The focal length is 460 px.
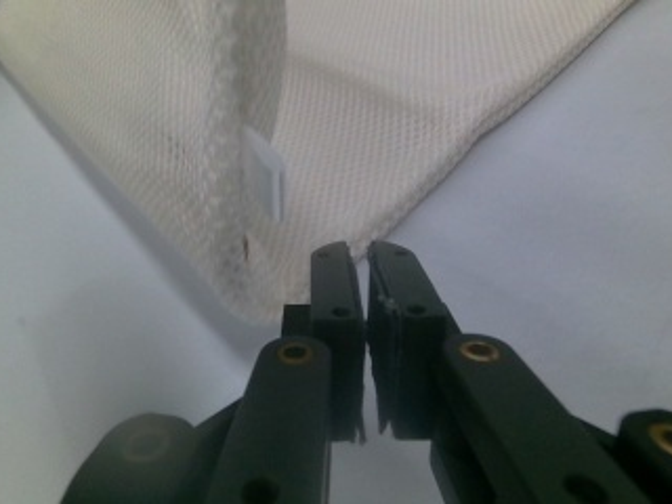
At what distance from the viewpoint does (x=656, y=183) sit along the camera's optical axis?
0.17m

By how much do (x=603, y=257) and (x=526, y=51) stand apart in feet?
0.37

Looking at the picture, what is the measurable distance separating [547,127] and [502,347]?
16.1 cm

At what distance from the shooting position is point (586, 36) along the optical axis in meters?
0.23

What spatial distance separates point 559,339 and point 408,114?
111mm

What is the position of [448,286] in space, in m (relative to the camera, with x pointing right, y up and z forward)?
(0.039, -0.012, 0.163)

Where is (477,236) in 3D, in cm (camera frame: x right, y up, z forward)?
(5.3, 0.6, 17.3)

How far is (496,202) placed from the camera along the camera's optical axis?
0.18 metres

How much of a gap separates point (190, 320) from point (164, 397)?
0.101 ft

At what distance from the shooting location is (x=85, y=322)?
18.7 centimetres

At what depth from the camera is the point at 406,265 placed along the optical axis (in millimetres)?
93

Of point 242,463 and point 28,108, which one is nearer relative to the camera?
point 242,463

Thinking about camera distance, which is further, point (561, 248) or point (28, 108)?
point (28, 108)

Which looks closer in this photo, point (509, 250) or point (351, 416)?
point (351, 416)

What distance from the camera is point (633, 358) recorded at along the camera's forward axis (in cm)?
13.6

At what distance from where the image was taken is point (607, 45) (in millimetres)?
224

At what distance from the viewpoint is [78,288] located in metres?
0.20

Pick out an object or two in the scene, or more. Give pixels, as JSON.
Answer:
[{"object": "small white tag", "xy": [263, 175]}]
